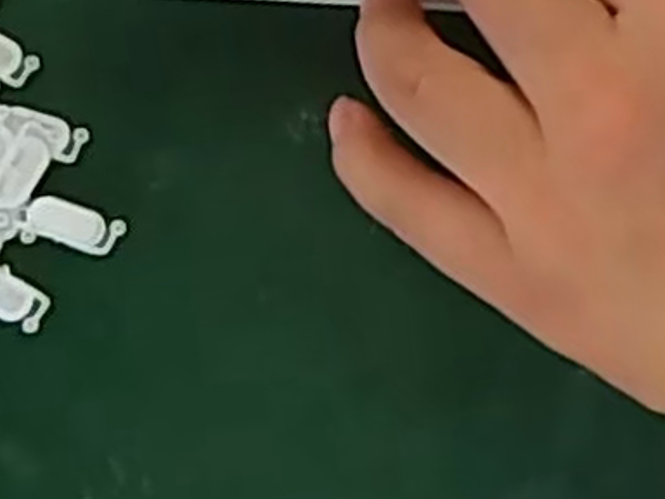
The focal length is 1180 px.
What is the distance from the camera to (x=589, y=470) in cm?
22.9

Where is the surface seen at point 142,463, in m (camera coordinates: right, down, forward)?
(-0.037, 0.042, 0.239)

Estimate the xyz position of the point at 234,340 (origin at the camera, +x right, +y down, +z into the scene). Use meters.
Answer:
(-0.020, 0.018, 0.244)

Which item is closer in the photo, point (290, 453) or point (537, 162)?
point (537, 162)

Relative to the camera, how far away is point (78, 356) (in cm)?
24.5

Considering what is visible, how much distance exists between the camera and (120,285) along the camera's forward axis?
0.248m

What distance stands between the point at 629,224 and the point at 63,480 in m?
0.122

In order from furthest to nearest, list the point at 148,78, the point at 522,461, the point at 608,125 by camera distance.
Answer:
the point at 148,78 → the point at 522,461 → the point at 608,125

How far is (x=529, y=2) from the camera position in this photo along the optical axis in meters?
0.203

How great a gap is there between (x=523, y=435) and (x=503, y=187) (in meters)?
0.058

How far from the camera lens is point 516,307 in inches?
8.29

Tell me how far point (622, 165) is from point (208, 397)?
0.100 metres

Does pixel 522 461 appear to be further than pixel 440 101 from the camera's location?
Yes

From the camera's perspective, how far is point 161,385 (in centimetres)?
24.3

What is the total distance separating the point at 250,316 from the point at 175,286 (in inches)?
0.66

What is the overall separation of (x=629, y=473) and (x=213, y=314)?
0.089 m

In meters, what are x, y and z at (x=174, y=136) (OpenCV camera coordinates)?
(-0.033, -0.024, 0.253)

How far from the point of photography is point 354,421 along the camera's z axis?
0.784 ft

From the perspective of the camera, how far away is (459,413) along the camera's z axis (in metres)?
0.236

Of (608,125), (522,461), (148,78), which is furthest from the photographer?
(148,78)

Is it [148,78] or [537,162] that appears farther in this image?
[148,78]

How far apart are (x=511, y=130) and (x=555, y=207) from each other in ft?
0.053

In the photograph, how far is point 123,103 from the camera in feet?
0.838
